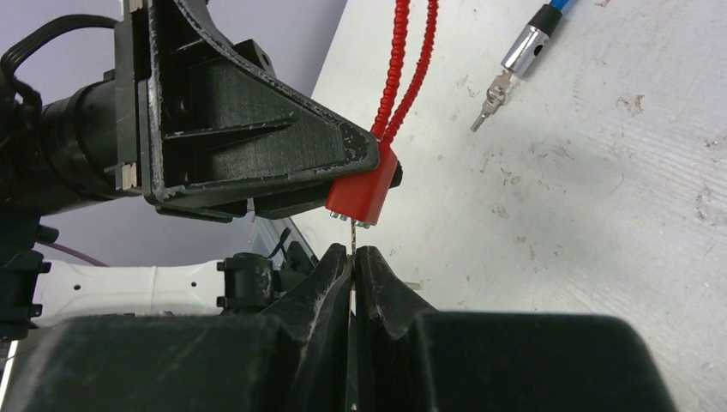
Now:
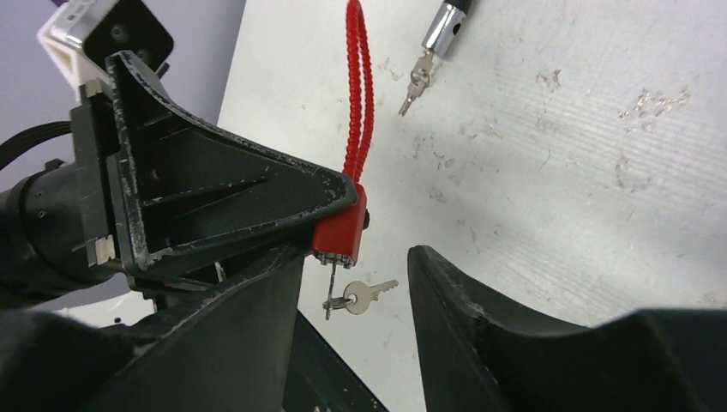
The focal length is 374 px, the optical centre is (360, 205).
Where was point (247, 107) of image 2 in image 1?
hidden
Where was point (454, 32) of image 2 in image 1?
[535, 53]
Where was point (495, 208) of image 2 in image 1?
[559, 228]
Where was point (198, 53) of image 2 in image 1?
[291, 62]
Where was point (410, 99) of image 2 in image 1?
[483, 115]
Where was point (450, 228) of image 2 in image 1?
[509, 244]
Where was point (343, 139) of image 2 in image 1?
[413, 149]
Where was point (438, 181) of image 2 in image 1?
[502, 197]
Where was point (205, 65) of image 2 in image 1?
[295, 73]
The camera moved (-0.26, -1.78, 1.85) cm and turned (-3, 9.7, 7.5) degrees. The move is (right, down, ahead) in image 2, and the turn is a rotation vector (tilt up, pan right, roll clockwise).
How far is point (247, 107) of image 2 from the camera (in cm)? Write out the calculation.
In image 1: hidden, so can't triangulate
Depth by eye ≈ 59.3 cm
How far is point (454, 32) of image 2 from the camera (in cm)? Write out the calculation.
In image 1: (535, 53)
Lens distortion: small
Without the rotation = (535, 53) rotated by (3, -9.7, -7.5) degrees = (445, 22)
Shift in y = 22 − 32 = -10 px
Pixels from centre = 22 − 205 = -183 px
Depth = (focal length × move down − pixels from centre × move ahead) / shift = (374 × (-1.78) − (-183) × 1.85) / (-10) = (-665.72 − (-338.55)) / (-10) = -327.17 / (-10) = 32.7 cm
